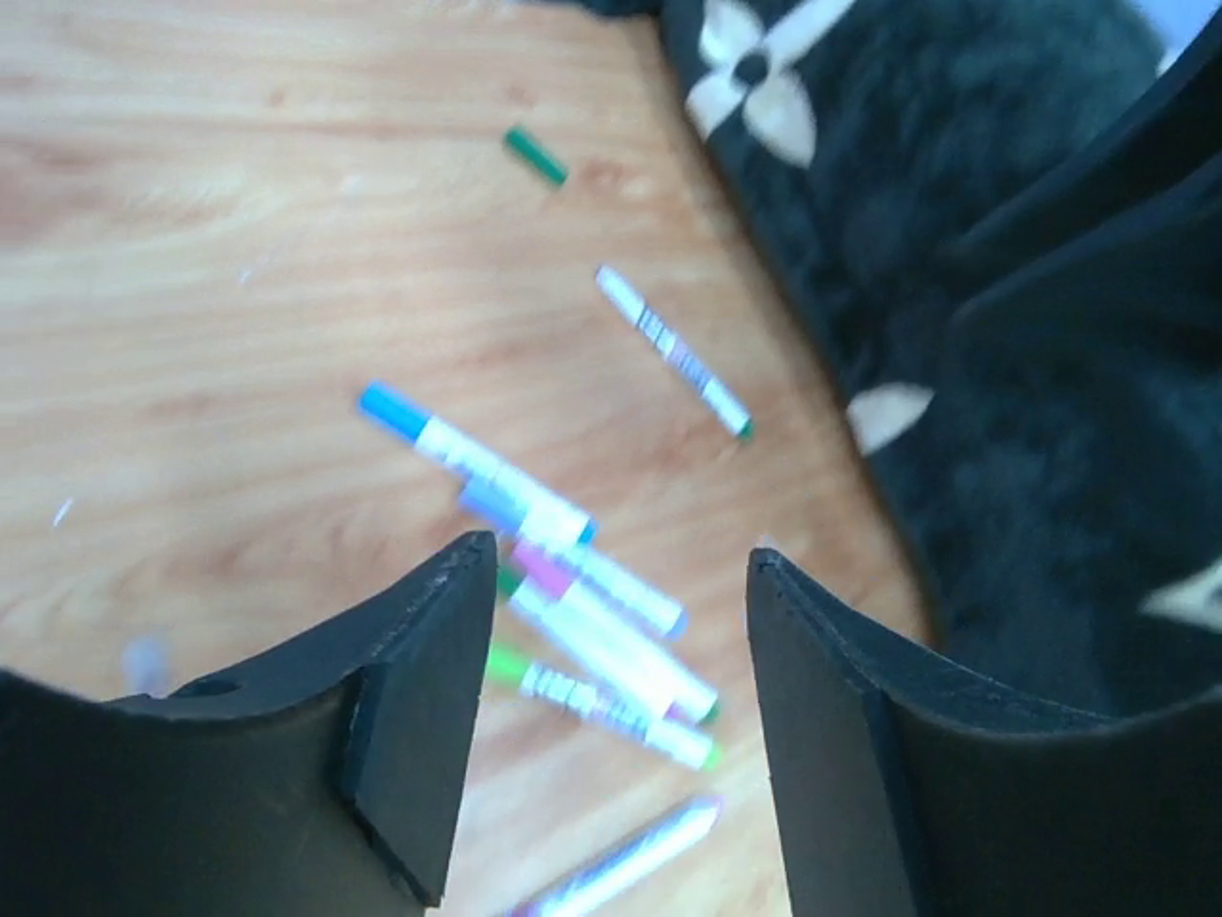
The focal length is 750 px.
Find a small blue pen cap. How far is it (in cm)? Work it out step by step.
Pixel: (482, 497)
Opposite edges: (464, 488), (522, 522)
Apparent size = √((522 - 464)² + (522 - 488)²) = 67 px
Physical size ≈ 3.0 cm
Distance = focal length · physical size / apparent size = 750 · 3.0 / 67 = 33.6 cm
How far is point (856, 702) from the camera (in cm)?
7.5
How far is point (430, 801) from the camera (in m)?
0.100
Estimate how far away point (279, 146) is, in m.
0.370
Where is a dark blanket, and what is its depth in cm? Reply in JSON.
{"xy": [974, 182], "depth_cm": 39.2}
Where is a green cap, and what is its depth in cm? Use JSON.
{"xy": [506, 663], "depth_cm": 31.0}
